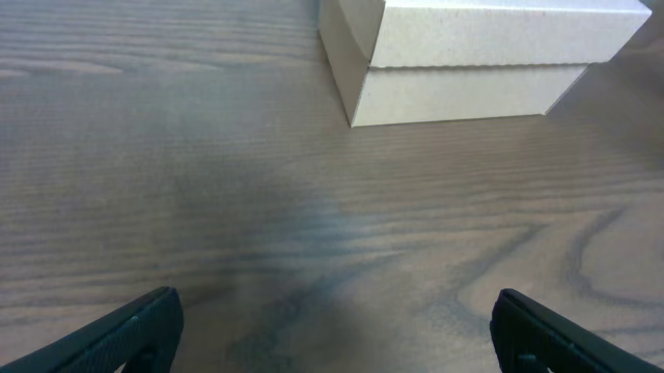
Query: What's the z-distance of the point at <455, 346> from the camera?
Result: Approximately 18.5 centimetres.
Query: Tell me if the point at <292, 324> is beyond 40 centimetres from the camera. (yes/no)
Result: No.
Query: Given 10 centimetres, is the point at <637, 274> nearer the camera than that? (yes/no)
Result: No.
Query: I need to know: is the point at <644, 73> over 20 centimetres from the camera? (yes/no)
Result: Yes.
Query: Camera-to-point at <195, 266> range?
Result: Approximately 18.6 centimetres.
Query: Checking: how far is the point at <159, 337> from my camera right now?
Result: Approximately 8.5 centimetres.
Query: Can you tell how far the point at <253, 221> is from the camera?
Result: Approximately 20.6 centimetres.
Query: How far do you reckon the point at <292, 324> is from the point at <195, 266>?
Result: Approximately 6.2 centimetres.
